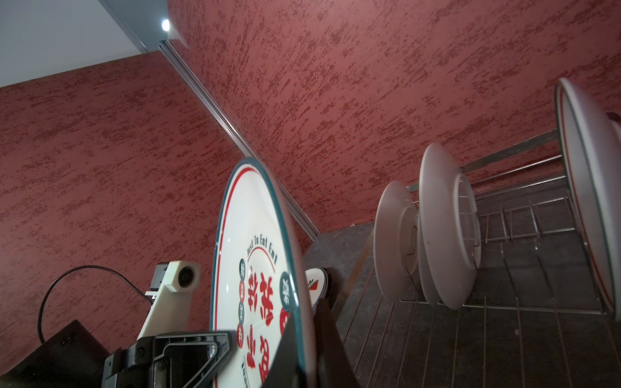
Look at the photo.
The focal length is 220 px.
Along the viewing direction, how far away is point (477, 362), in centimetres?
25.1cm

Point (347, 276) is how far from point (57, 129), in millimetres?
895mm

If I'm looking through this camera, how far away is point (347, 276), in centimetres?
56.0cm

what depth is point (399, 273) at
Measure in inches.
12.4in

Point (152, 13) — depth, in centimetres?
76.0cm

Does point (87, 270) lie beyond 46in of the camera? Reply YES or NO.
NO

